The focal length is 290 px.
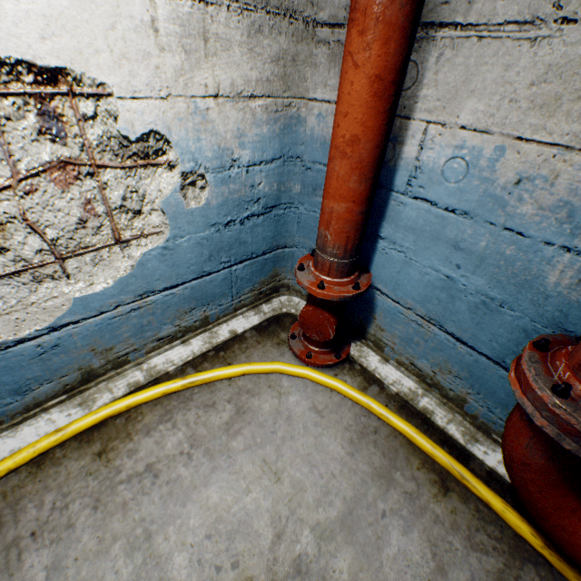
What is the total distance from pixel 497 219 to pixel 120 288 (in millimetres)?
1874

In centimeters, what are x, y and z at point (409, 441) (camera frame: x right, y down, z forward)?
(73, 92, 178)

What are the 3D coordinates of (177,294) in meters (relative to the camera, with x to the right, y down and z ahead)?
(-0.72, 0.03, 1.84)

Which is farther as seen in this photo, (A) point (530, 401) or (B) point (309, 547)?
(B) point (309, 547)

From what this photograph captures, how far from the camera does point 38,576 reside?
121 cm

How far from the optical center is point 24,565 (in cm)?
124

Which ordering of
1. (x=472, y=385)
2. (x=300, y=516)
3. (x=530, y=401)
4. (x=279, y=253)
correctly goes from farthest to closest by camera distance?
(x=279, y=253) → (x=472, y=385) → (x=300, y=516) → (x=530, y=401)

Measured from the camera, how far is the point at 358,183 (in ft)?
4.59

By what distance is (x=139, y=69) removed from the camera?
116 centimetres

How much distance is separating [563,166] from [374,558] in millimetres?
1815

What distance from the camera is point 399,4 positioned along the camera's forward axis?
1.02 m

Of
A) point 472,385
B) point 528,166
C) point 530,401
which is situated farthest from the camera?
point 472,385

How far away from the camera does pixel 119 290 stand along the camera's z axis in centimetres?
157

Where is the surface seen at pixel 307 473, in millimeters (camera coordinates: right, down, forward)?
(92, 1004, 1595)

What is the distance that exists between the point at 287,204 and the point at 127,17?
1.23 m

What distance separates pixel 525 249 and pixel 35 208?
2.03 m

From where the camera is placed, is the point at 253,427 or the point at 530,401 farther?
the point at 253,427

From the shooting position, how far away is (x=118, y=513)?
1397 mm

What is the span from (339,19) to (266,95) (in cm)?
50

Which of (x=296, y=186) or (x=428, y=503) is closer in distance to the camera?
(x=428, y=503)

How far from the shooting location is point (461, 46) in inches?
45.2

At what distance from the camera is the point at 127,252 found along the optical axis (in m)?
1.50

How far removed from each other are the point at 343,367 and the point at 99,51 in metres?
2.13
